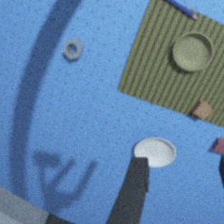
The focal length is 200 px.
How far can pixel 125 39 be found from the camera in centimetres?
37.9

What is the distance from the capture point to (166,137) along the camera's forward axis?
0.484 meters

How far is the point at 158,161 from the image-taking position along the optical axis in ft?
1.706

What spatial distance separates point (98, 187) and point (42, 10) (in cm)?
55.6

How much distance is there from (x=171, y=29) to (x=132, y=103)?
0.186 m

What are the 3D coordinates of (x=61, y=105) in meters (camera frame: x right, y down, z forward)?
(-0.130, -0.013, 0.504)

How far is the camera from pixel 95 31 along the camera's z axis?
0.384m

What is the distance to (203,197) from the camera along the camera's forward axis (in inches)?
23.52

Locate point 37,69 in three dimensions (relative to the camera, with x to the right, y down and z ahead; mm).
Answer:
(-189, -98, 464)

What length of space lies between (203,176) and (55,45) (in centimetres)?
54.2

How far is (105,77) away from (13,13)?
0.908 feet

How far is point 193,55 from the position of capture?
1.163ft

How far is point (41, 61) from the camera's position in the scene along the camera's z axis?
0.450 m

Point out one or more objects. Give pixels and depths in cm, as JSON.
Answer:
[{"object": "block", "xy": [201, 109], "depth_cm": 39.2}, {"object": "bowl", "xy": [193, 51], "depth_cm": 35.1}, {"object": "nut", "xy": [71, 51], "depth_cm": 41.2}, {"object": "pencil", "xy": [174, 3], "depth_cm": 30.9}]

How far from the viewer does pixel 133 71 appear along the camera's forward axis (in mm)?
408
